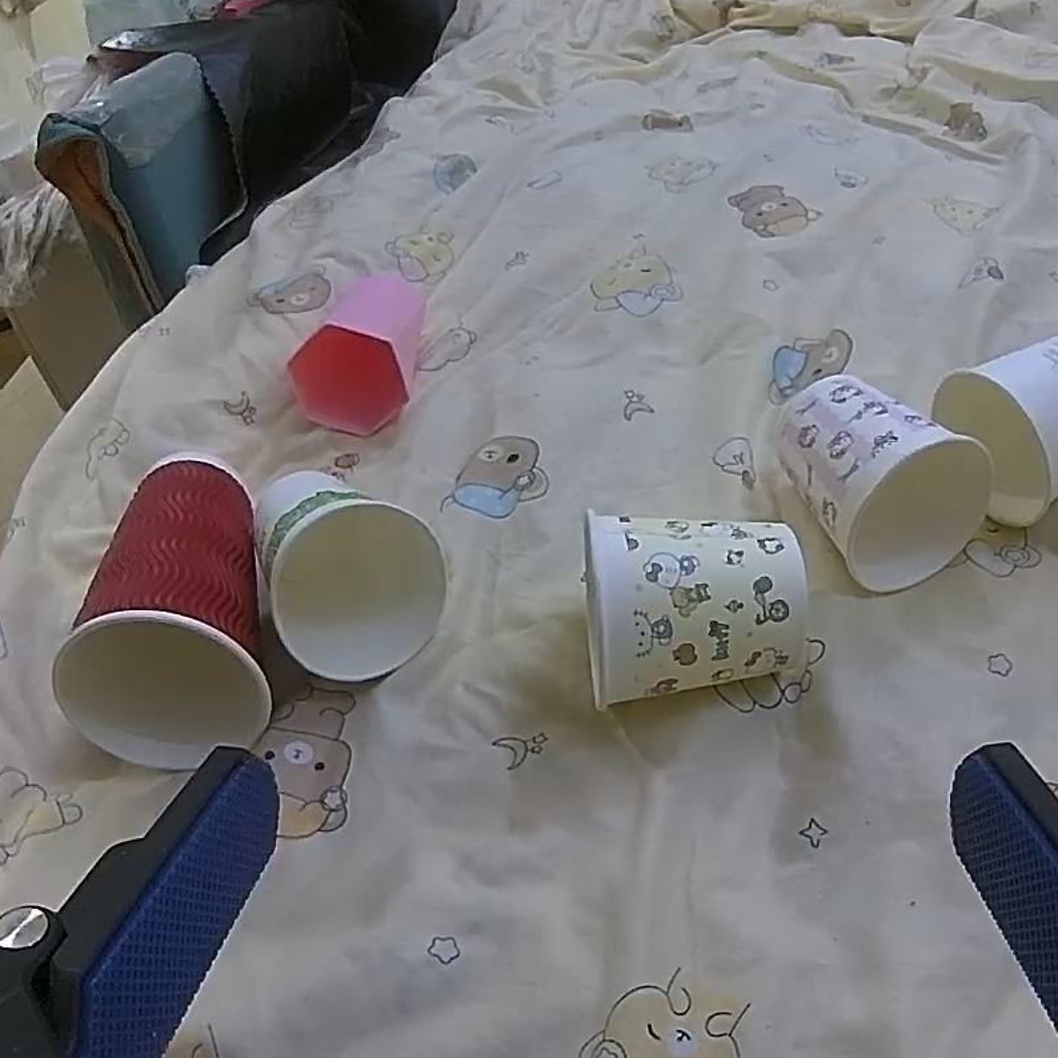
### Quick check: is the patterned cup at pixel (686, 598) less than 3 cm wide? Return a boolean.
false

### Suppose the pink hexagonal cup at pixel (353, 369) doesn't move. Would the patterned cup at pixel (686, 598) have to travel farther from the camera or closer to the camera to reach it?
farther

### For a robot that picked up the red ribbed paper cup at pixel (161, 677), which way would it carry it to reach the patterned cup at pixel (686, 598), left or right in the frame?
right

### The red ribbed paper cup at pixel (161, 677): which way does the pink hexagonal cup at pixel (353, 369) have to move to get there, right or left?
left

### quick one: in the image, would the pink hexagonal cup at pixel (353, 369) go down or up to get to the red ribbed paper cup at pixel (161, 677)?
down

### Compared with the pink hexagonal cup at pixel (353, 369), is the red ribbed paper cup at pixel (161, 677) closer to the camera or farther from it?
closer

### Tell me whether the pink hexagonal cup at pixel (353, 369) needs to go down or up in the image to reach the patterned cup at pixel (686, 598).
down

